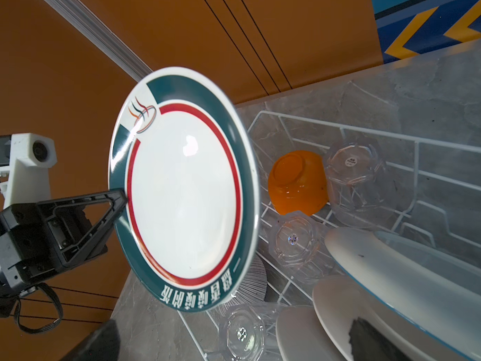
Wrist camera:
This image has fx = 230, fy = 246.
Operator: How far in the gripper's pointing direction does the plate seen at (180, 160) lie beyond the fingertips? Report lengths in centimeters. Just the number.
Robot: 12
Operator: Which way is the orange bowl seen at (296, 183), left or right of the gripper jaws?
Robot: right
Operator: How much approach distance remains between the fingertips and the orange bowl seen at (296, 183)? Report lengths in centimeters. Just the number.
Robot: 27
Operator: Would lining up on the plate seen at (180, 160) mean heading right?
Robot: nope
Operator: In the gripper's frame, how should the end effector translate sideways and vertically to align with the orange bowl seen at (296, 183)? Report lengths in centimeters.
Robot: 10 right, 5 down
